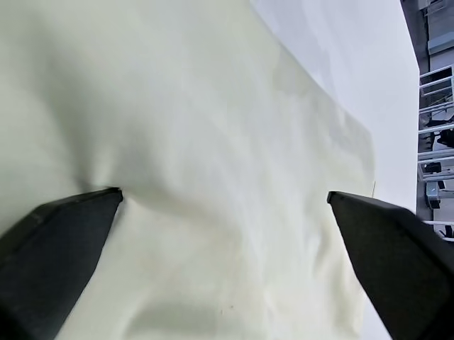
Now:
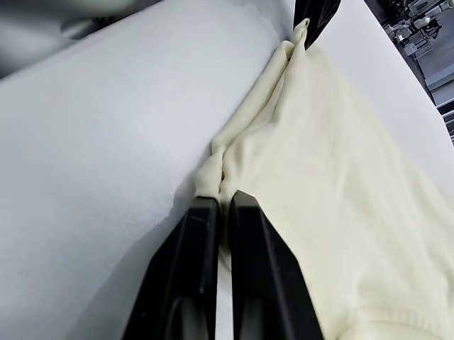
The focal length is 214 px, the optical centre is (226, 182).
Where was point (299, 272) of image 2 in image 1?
on the gripper
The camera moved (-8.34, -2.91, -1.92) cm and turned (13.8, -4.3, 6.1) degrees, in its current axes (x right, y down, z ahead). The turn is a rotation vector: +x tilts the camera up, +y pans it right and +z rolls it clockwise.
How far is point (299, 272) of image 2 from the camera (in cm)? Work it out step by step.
Match in image 1: it moves with the camera, so can't triangulate
Depth ≈ 6.9 cm
